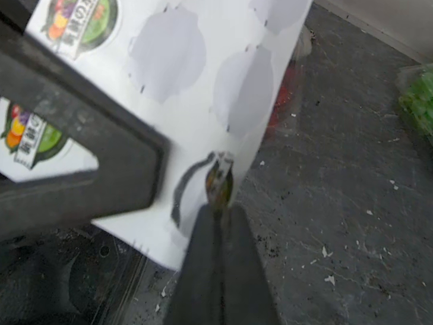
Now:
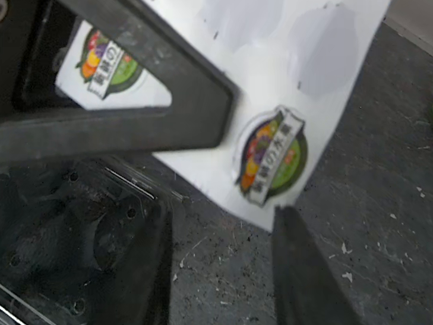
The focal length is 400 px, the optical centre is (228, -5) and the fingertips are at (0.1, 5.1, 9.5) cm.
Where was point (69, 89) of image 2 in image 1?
out of view
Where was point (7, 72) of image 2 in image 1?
out of view
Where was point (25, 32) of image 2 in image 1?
out of view
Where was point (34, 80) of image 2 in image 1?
out of view
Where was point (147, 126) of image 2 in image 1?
[75, 196]
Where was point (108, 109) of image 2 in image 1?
[36, 180]
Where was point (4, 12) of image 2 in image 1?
out of view
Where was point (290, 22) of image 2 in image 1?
[215, 68]
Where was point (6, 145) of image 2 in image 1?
out of view
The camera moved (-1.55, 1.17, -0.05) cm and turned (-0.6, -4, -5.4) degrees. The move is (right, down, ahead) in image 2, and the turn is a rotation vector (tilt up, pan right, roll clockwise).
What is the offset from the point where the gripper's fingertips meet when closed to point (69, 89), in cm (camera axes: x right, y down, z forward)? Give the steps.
In image 1: out of view, so can't triangulate
Estimated depth: about 11.0 cm
Right of the camera: about -4.4 cm
Down from the camera: about 2.4 cm
Offset = (right, down, depth) - fingertips = (-4.4, 2.4, 11.0) - (0.1, 5.1, 9.5) = (-4.5, -2.7, 1.5) cm
Between the fingers? no
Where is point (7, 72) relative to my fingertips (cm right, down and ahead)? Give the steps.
In image 1: out of view, so can't triangulate
Estimated depth: about 10.5 cm
Right of the camera = (x - centre x) * depth / focal length = (7 - 228) * 10.5 / 400 = -5.8 cm
Down from the camera = (y - centre y) * depth / focal length = (72 - (-5)) * 10.5 / 400 = 2.0 cm
Offset = (right, down, depth) - fingertips = (-5.8, 2.0, 10.5) - (0.1, 5.1, 9.5) = (-5.9, -3.1, 1.0) cm
Between the fingers? no
